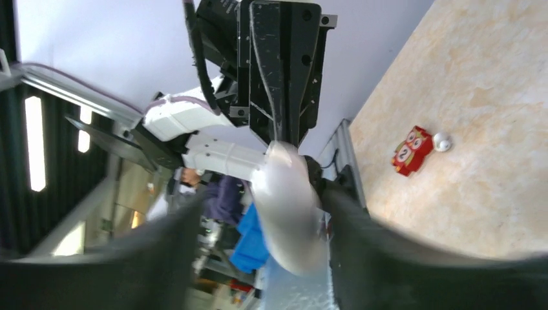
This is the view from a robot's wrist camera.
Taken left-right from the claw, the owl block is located 21.1 cm to the right.
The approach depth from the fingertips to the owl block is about 19.0 cm.
